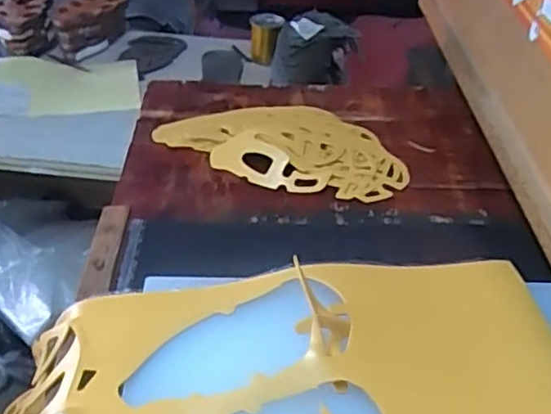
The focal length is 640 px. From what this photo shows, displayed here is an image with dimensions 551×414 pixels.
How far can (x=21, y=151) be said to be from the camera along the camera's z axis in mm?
1168

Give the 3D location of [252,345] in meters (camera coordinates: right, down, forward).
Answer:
(-0.022, 0.131, 0.600)

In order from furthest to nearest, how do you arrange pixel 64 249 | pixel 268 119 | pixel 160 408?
1. pixel 64 249
2. pixel 268 119
3. pixel 160 408

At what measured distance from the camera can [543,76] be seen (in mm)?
738

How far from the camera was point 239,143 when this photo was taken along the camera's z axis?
90.1 cm

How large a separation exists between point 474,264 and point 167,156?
452mm

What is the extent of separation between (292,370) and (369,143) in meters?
0.443

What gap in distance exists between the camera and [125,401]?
541mm

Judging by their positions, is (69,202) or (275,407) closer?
(275,407)

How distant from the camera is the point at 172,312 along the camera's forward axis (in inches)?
25.37

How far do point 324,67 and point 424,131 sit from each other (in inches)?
13.05

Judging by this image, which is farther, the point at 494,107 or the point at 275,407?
the point at 494,107

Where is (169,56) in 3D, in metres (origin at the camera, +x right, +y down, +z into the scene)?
(-0.240, -0.341, 1.456)

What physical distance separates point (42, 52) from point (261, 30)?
49.0 centimetres

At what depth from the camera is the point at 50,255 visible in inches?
55.39

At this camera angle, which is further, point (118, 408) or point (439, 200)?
point (439, 200)

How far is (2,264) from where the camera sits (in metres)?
1.394

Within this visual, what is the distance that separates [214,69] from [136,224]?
744 mm

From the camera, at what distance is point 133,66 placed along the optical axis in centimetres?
137.7

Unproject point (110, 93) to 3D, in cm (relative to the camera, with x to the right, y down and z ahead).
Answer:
(-33.7, -23.1, 131.3)

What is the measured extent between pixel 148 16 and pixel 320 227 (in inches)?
57.10

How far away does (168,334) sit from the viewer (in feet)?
2.031

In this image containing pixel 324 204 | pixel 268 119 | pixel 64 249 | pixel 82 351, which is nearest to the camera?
pixel 82 351
